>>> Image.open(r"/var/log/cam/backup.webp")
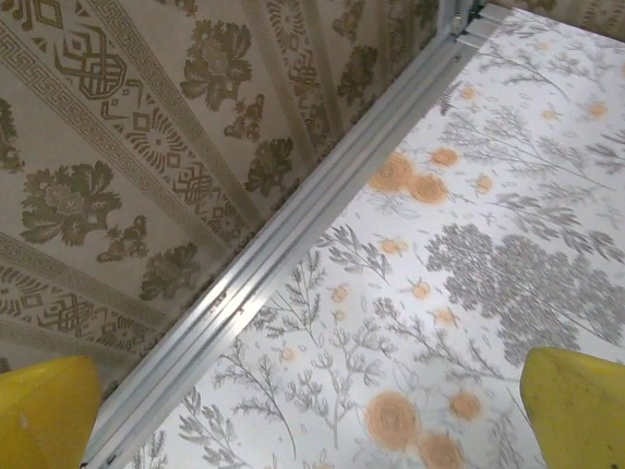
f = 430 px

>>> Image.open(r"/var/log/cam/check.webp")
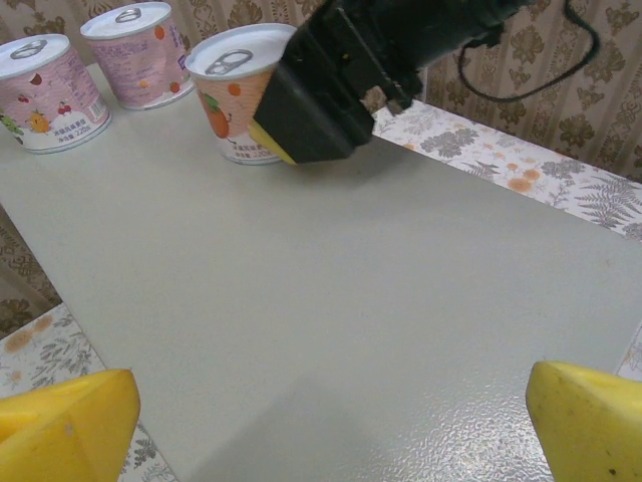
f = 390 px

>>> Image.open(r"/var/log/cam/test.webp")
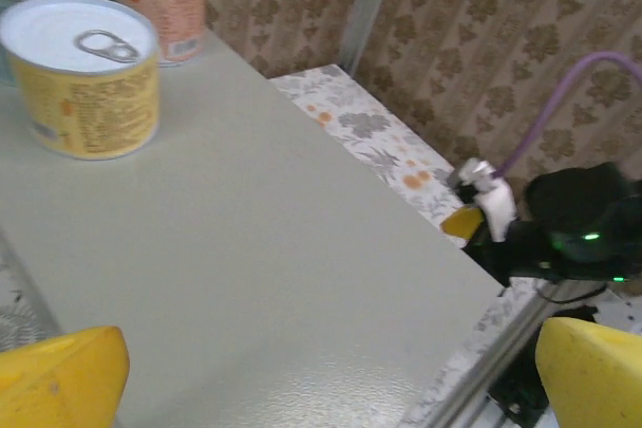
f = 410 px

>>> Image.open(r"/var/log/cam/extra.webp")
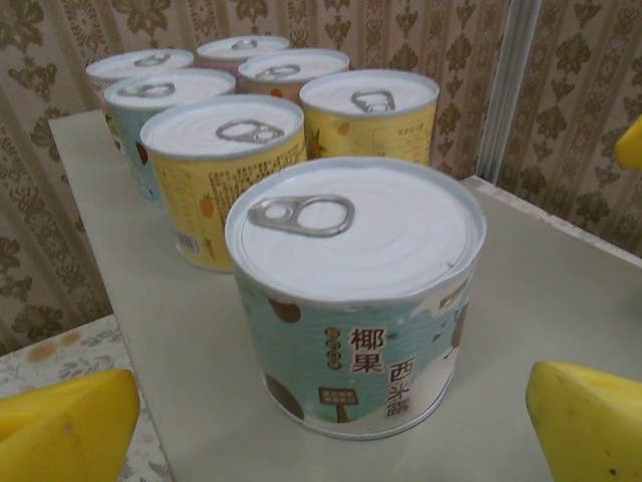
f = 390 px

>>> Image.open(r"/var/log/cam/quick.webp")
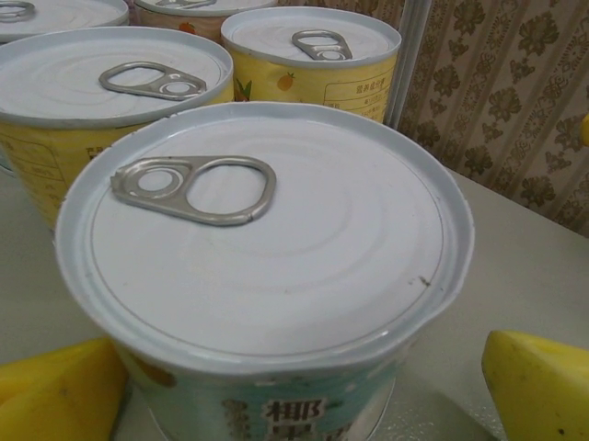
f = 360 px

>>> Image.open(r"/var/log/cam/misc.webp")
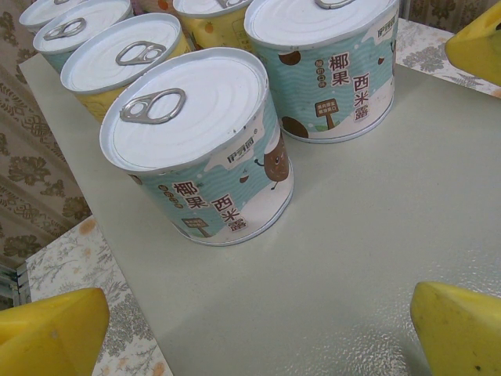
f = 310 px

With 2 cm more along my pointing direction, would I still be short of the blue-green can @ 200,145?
yes
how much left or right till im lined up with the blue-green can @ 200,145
2.1 cm to the left
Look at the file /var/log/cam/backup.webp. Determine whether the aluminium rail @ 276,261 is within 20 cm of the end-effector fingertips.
no
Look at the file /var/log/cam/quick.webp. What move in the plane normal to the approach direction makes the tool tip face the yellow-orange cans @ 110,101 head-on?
5.3 cm to the left; 5.9 cm up
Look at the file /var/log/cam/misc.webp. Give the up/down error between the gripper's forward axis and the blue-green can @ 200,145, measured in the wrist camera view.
3.8 cm up
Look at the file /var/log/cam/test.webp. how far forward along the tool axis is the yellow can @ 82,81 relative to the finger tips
13.9 cm
